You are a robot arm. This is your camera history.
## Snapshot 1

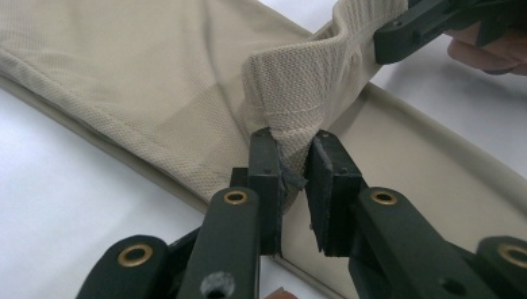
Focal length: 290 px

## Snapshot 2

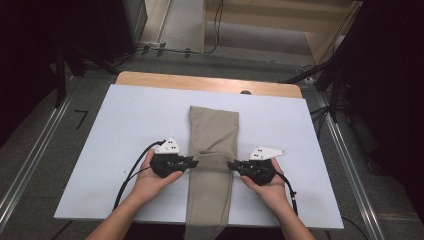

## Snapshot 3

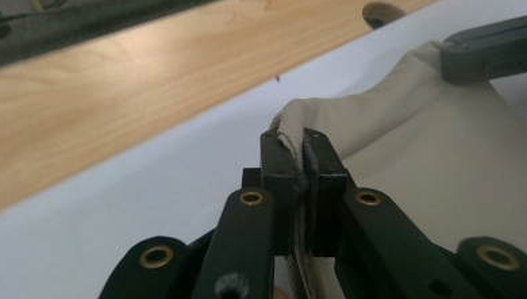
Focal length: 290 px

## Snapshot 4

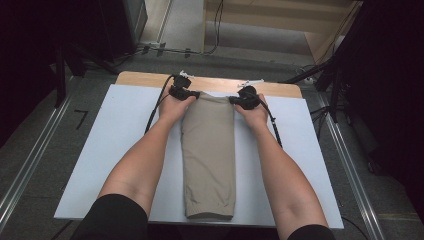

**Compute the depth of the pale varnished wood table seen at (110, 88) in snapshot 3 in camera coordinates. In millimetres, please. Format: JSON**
{"value_mm": 183}

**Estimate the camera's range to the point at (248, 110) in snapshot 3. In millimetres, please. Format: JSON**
{"value_mm": 165}

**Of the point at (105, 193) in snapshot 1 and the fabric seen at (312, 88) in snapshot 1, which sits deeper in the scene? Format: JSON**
{"value": "point at (105, 193) in snapshot 1"}

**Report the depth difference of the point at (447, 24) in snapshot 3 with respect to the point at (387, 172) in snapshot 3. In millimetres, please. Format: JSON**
{"value_mm": 89}

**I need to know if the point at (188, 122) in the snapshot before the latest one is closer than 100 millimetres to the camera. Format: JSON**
{"value": false}

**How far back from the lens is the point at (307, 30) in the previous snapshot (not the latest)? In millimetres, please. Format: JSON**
{"value_mm": 240}

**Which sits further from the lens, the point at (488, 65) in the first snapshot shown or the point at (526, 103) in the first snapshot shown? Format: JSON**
{"value": "point at (526, 103) in the first snapshot shown"}

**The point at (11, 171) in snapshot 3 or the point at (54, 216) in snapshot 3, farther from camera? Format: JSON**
{"value": "point at (11, 171) in snapshot 3"}

